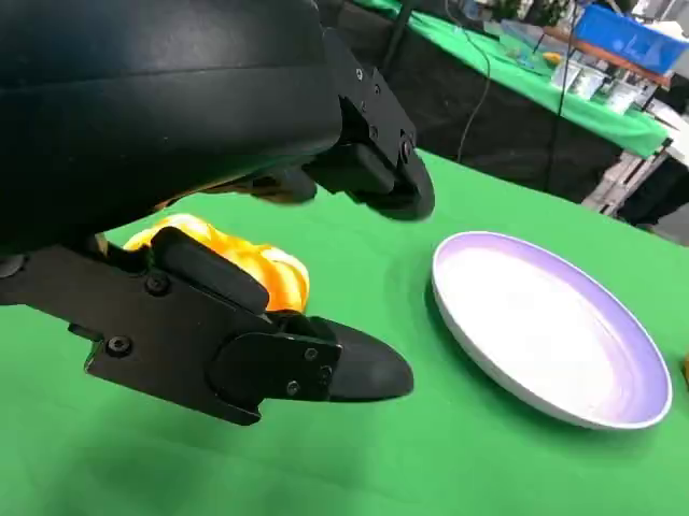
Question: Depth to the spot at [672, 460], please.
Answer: Estimated at 284 mm.

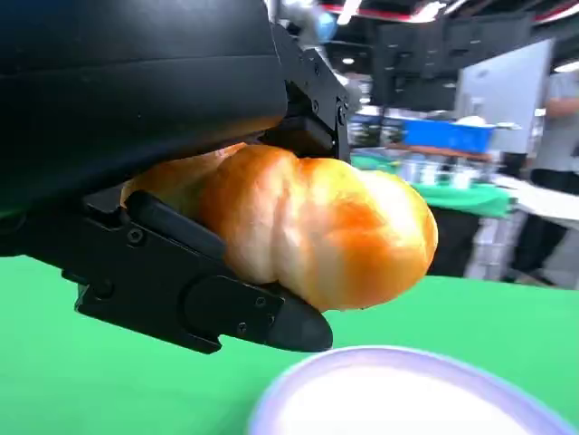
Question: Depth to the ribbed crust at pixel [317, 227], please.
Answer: Estimated at 104 mm.

